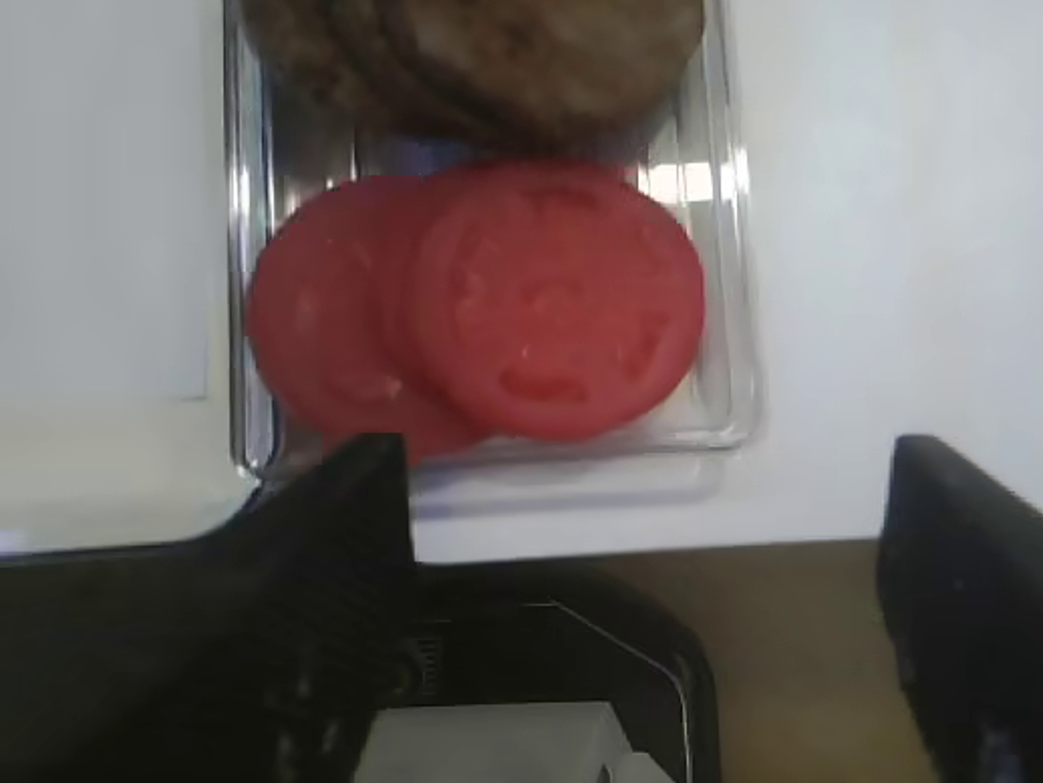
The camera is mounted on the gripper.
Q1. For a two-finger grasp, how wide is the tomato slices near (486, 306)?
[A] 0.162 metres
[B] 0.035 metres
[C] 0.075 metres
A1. C

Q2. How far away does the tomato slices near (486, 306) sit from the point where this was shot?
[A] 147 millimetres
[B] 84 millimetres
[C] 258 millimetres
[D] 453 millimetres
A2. C

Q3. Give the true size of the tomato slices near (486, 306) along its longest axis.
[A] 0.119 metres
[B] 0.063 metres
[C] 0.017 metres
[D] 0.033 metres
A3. A

